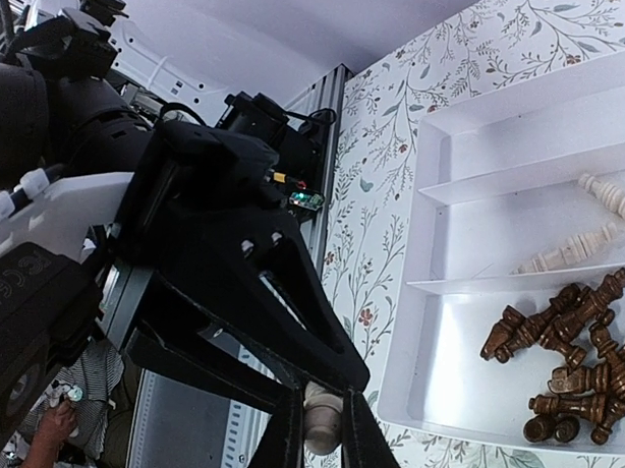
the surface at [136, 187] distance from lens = 101 millimetres
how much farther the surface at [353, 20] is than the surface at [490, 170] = 228 millimetres
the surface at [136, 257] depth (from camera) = 105 millimetres
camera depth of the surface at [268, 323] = 102 millimetres
